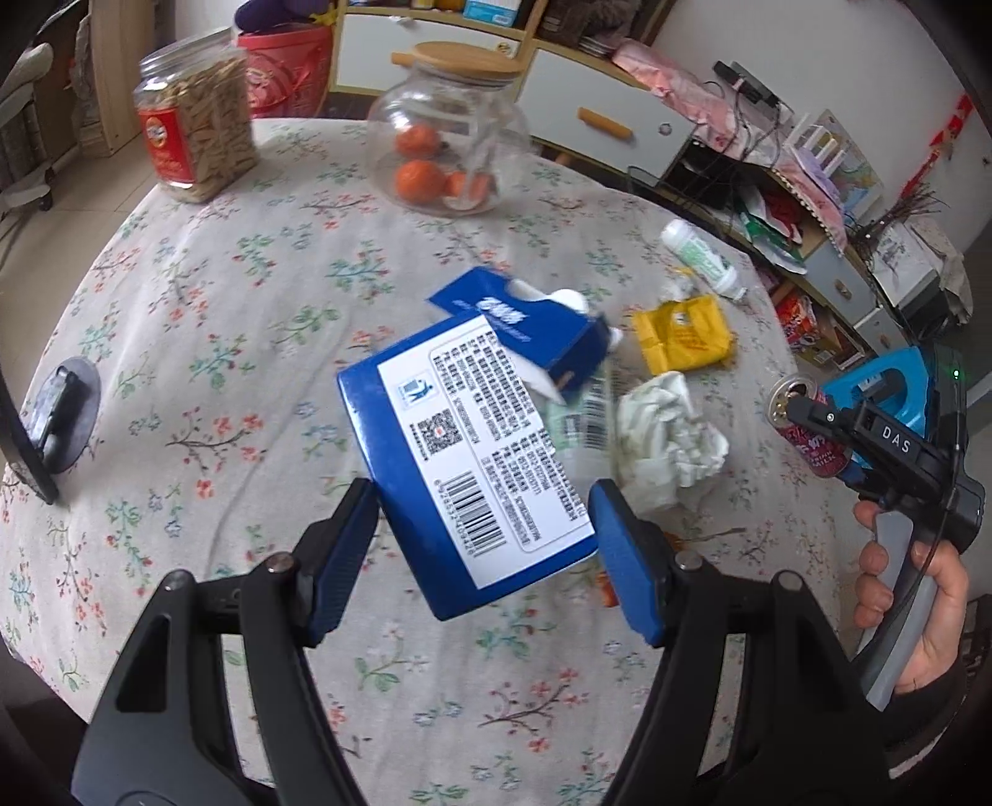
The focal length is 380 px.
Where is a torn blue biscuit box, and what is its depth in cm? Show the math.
Position in the image: (483, 510)
Endpoints: (381, 504), (542, 425)
Apparent size = √((542 − 381)² + (504 − 425)²) = 179 px
Physical size ≈ 5.3 cm
Distance from the camera = focal length × physical size ÷ apparent size = 380 × 5.3 ÷ 179 = 11.3 cm
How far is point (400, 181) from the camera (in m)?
0.258
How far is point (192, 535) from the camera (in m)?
0.139
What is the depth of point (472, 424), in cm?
10.9
